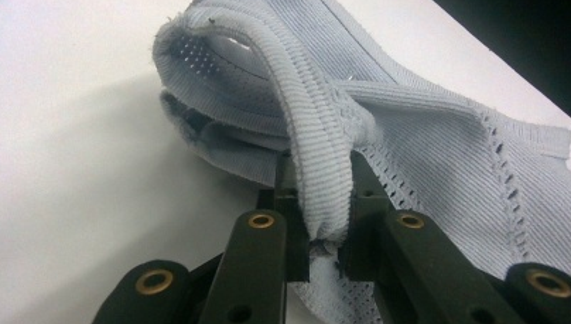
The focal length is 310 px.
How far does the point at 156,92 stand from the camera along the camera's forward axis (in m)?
0.165

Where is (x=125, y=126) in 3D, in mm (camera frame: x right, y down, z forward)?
(-78, -17, 150)

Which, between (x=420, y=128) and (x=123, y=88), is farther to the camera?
(x=123, y=88)

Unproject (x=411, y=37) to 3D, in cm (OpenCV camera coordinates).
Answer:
(12.0, -11.8, 28.9)

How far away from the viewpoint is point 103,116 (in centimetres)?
14.8

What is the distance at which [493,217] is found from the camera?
0.116 m

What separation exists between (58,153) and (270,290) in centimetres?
12.7

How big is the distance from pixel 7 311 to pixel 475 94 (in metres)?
0.336

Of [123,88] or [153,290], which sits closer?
[153,290]

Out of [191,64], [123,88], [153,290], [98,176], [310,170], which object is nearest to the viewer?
[153,290]

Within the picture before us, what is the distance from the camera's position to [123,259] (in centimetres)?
12.1

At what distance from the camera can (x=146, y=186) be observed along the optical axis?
13.8 cm

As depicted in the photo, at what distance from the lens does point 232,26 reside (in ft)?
0.280

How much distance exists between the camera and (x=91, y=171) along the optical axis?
134 millimetres

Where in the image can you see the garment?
(441,135)

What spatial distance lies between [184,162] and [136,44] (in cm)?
8.2

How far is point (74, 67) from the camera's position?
0.515 ft
